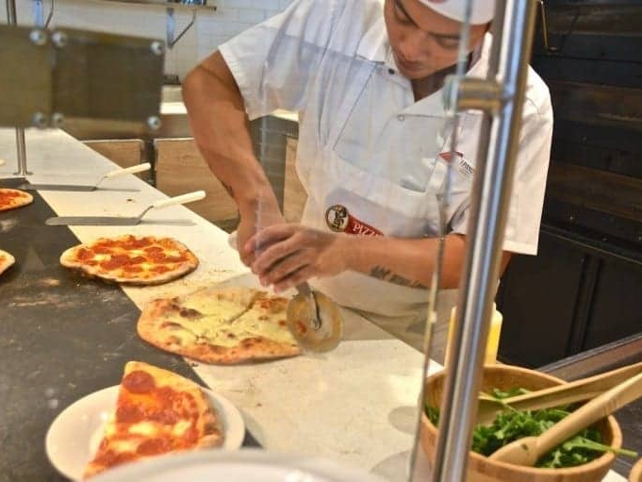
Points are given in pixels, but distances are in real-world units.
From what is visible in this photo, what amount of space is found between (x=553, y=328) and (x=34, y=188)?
6.04 ft

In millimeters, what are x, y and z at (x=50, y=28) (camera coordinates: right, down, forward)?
(-171, -134, 415)

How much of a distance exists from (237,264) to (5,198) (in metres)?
0.64

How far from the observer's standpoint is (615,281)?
2222mm

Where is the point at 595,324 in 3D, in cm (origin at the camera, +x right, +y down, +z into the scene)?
(96, 29, 230)

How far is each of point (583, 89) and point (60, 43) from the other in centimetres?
224

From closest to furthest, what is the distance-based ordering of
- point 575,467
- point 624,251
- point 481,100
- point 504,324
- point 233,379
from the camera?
1. point 481,100
2. point 575,467
3. point 233,379
4. point 624,251
5. point 504,324

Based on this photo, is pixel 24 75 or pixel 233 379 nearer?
pixel 24 75

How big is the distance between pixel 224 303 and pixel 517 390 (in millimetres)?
539

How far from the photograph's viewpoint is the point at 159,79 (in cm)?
46

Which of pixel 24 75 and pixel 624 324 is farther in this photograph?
pixel 624 324

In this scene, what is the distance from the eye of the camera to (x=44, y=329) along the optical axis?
1.01 metres

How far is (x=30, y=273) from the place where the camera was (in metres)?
1.22

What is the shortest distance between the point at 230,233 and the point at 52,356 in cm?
43

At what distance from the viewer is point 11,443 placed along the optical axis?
722 millimetres

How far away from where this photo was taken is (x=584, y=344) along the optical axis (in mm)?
2349

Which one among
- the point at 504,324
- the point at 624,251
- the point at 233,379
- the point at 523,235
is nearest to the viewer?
the point at 233,379

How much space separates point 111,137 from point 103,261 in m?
0.74

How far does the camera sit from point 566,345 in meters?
2.41

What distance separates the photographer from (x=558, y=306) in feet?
7.96

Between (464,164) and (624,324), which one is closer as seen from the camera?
(464,164)

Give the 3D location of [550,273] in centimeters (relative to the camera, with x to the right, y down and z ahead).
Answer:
(86, 12, 246)

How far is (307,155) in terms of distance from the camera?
1032 millimetres
